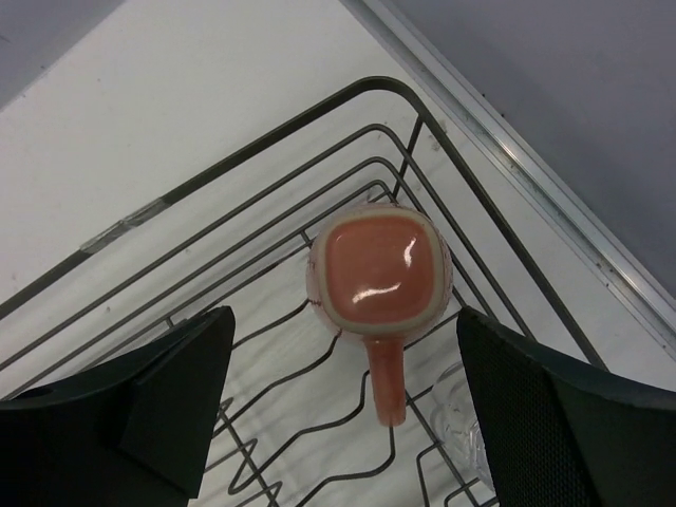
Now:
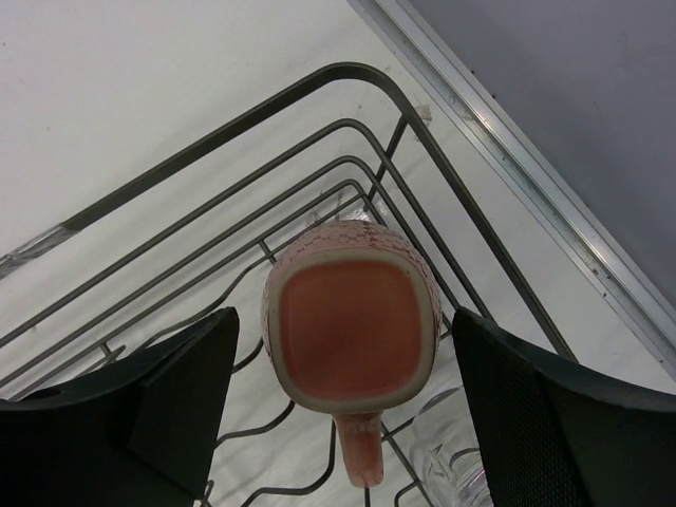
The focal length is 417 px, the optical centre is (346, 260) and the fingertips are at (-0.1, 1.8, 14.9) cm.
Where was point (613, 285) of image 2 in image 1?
[615, 277]
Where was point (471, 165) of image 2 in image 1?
[483, 170]
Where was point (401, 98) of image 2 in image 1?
[419, 102]
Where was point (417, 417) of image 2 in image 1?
[435, 386]
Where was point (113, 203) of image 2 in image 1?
[192, 186]
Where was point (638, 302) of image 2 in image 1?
[640, 293]
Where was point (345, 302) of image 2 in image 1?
[374, 247]
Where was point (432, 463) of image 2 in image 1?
[449, 422]
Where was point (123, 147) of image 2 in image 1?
[188, 154]
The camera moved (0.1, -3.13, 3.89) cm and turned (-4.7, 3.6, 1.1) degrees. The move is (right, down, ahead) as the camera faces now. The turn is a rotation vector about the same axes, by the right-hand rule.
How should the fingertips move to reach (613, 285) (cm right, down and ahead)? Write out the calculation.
In image 1: (615, 277)
Lens distortion: small
Corrected for the turn = (615, 277) rotated by (4.7, -3.6, -1.1) degrees = (579, 238)
Parallax in y = 238 - 285 = -47 px
Pixels from centre = 238 - 260 = -22 px
Depth = (focal length * move down - pixels from centre * move ahead) / parallax = (417 * (-3.13) - (-22) * 3.89) / (-47) = (-1305.21 - (-85.58)) / (-47) = -1219.63 / (-47) = 25.9 cm
Right of the camera: about 16.8 cm
Down from the camera: about 1.6 cm
From the fingertips = (right, down, depth) - fingertips = (16.8, 1.6, 25.9) - (-0.1, 1.8, 14.9) = (16.9, -0.2, 11.0) cm
If I closed now, would that point be between the fingertips? no
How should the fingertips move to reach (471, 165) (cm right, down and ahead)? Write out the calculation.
In image 1: (483, 170)
Lens distortion: small
Corrected for the turn = (483, 170) rotated by (4.7, -3.6, -1.1) degrees = (455, 133)
Parallax in y = 133 - 165 = -32 px
Pixels from centre = 133 - 260 = -127 px
Depth = (focal length * move down - pixels from centre * move ahead) / parallax = (417 * (-3.13) - (-127) * 3.89) / (-32) = (-1305.21 - (-494.03)) / (-32) = -811.18 / (-32) = 25.3 cm
Right of the camera = (x - centre x) * depth / focal length = (471 - 346) * 25.3 / 417 = 7.6 cm
Down from the camera = (y - centre y) * depth / focal length = (165 - 260) * 25.3 / 417 = -5.8 cm
From the fingertips = (right, down, depth) - fingertips = (7.6, -5.8, 25.3) - (-0.1, 1.8, 14.9) = (7.7, -7.6, 10.4) cm
If I closed now, would that point be between the fingertips? no
